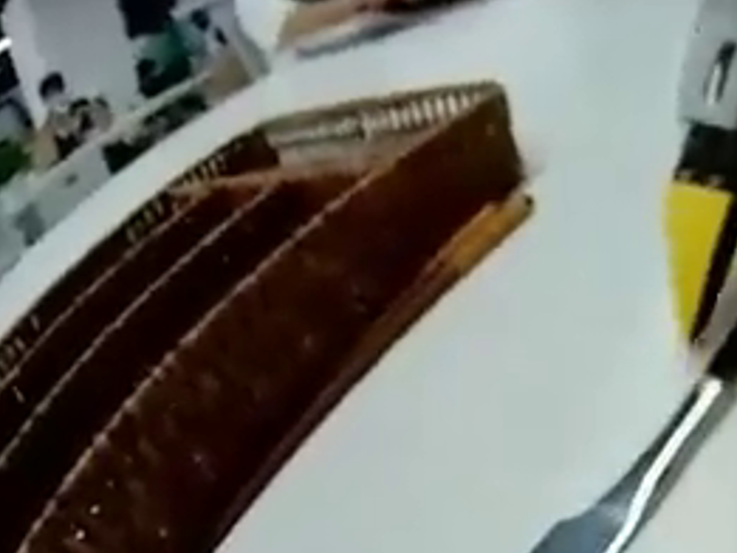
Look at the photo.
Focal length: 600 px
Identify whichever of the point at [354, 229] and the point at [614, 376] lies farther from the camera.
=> point at [354, 229]
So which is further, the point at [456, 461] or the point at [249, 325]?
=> point at [249, 325]
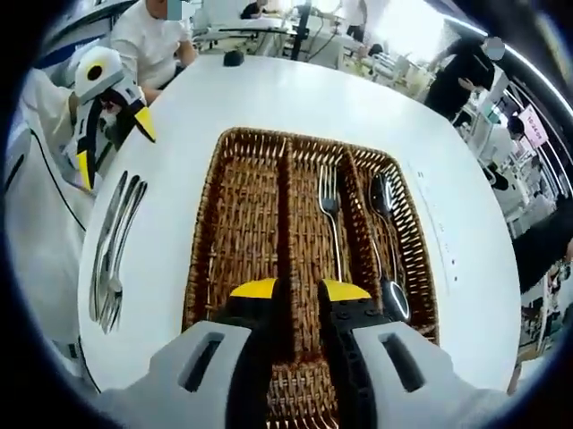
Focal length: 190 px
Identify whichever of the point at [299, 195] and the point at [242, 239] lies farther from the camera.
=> point at [299, 195]
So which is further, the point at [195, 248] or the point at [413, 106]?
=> point at [413, 106]
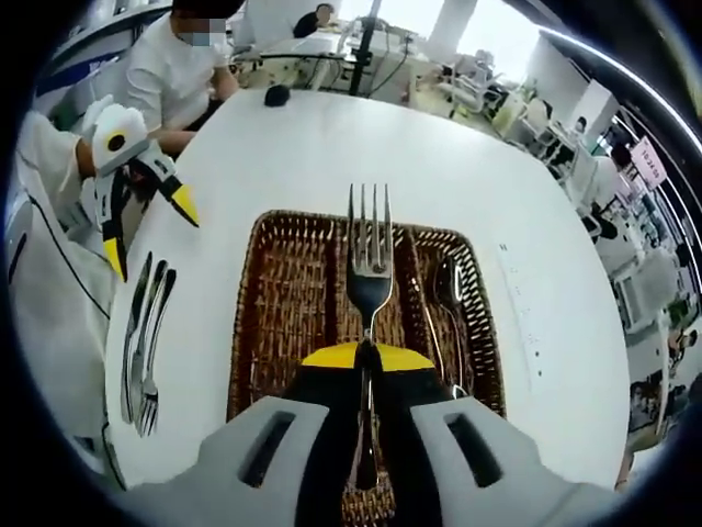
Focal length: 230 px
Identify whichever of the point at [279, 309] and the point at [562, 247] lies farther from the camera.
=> point at [562, 247]
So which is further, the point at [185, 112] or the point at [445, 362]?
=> point at [185, 112]
